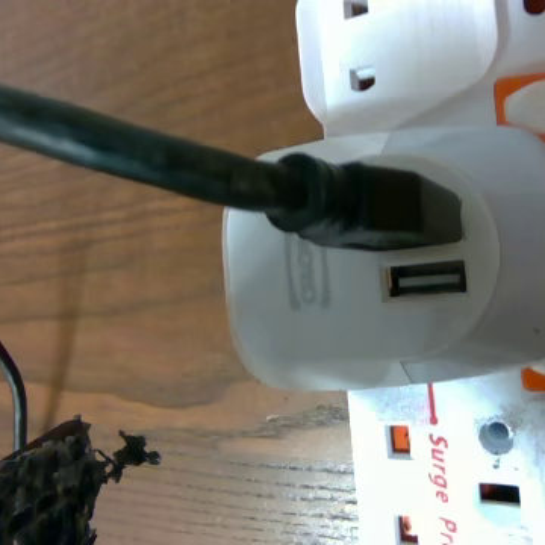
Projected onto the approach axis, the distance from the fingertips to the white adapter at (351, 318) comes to 0.7 cm.
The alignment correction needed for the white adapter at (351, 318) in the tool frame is 0.6 cm to the right and 2.5 cm up.
